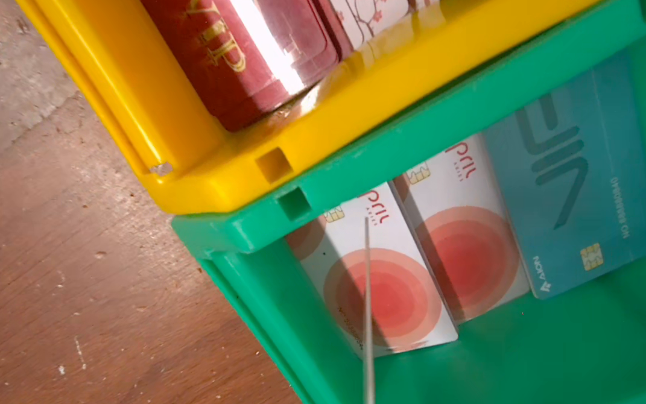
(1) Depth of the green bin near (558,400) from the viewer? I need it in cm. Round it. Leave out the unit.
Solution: 13
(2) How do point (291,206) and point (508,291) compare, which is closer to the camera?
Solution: point (291,206)
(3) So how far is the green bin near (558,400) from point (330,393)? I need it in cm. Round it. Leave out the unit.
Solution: 9
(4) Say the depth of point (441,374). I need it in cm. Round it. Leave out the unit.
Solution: 17
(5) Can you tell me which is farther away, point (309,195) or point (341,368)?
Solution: point (341,368)
